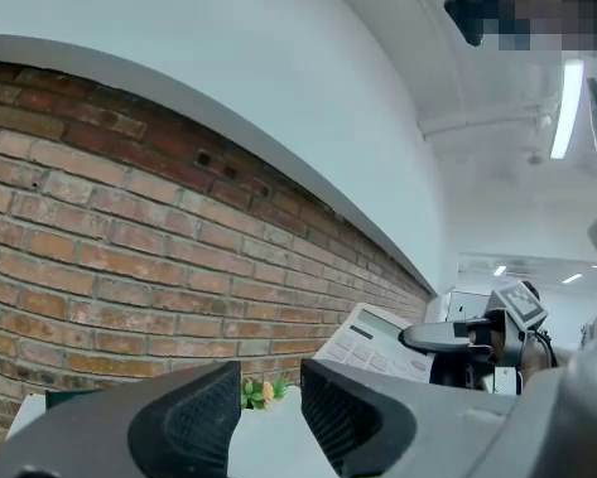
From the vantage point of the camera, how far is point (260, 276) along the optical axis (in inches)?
21.30

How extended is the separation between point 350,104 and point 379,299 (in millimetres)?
1063

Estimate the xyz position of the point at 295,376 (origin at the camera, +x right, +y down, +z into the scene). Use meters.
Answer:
(0.002, 0.532, 0.628)

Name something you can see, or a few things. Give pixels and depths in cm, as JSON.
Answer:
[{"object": "calculator", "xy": [381, 339], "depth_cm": 20.5}]

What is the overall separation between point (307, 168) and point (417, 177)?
1.20m

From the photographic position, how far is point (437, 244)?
6.509ft

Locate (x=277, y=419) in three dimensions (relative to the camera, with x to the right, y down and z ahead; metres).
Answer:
(-0.045, 0.494, 0.387)

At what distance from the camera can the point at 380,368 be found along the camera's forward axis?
0.17 meters

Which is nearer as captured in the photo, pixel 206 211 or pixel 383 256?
pixel 206 211

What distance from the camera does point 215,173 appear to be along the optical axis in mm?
456

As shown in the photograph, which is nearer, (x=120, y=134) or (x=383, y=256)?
(x=120, y=134)

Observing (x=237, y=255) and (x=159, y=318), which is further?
(x=237, y=255)

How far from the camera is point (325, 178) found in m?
0.54

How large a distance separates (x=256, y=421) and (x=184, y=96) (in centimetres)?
78.1

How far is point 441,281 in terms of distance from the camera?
2.45 meters

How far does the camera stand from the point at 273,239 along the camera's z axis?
1.902 ft

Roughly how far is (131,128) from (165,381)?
0.52 meters

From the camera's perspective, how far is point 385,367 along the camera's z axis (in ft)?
0.56
